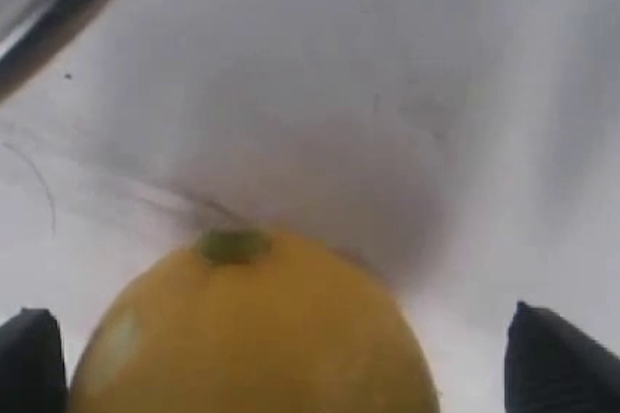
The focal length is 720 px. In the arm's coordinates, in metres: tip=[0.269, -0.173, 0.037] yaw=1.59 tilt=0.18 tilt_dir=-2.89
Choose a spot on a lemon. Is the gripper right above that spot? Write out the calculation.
Lemon: at (252, 391)
Spot straight below the gripper: (287, 359)
Offset right in the image ≈ -0.004 m
Offset up in the image ≈ 0.008 m (measured parallel to the ground, though from here the point appears below the landing spot)
Image right, in the arm's axes = (cos(yaw), sin(yaw)) = (cos(1.59), sin(1.59)) = (-0.019, 1.000)
Image up, in the arm's axes = (-sin(yaw), cos(yaw)) = (-1.000, -0.019)
Move = offset right · image right + offset up · image up = -0.004 · (-0.019, 1.000) + 0.008 · (-1.000, -0.019) = (-0.008, -0.004) m
New position = tip + move = (0.269, -0.173) + (-0.008, -0.004) = (0.261, -0.177) m
Distance to move = √((-0.008)² + (-0.004)²) = 0.009 m
Lined up (within 0.02 m)? 0.009 < 0.02, so yes
